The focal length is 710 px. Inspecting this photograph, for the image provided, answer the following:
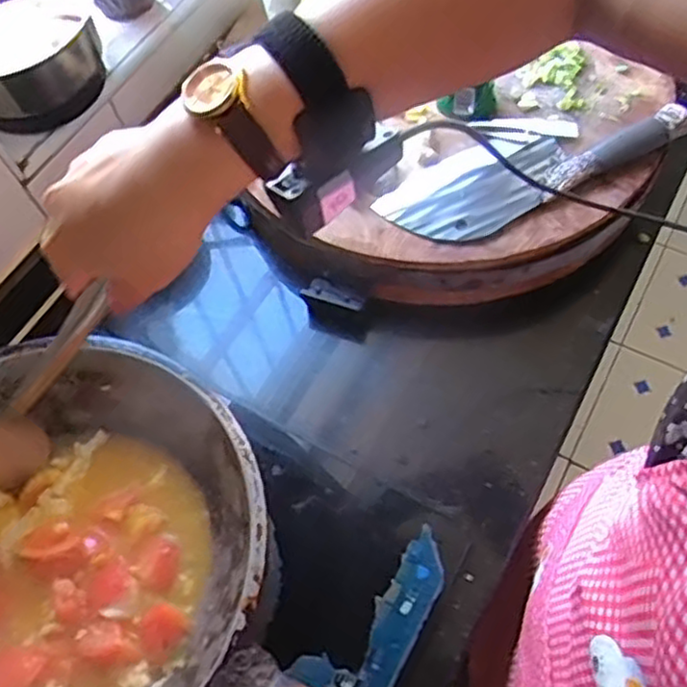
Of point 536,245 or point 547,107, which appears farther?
point 547,107

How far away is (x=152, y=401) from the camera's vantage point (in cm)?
57.3

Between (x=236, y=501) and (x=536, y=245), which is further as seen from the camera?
(x=536, y=245)

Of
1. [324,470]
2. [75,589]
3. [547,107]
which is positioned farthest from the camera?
[547,107]

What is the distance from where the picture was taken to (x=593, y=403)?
4.931 feet

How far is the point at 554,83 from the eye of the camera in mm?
750

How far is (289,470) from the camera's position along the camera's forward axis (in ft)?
2.132

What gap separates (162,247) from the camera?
33.1cm

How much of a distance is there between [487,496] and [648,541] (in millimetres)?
340

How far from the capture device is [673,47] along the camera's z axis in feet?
0.868

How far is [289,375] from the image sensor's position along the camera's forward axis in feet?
2.310

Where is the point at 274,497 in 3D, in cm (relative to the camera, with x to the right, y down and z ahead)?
(-6.1, 13.9, 64.7)

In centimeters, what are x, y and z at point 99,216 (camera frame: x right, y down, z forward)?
(-10.8, -5.6, 31.8)

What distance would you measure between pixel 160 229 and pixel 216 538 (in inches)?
11.88

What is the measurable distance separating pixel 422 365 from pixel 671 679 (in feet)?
1.542

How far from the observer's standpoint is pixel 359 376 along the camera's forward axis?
2.325ft

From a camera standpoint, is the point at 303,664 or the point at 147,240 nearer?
the point at 147,240

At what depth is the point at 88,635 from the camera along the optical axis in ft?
1.711

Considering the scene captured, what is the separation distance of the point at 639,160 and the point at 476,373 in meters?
0.265

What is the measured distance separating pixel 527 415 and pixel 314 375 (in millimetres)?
211

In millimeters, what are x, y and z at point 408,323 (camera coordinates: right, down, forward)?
(70, -21, 759)

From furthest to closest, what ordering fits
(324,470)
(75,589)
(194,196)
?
(324,470) → (75,589) → (194,196)

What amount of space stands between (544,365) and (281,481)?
0.922 feet
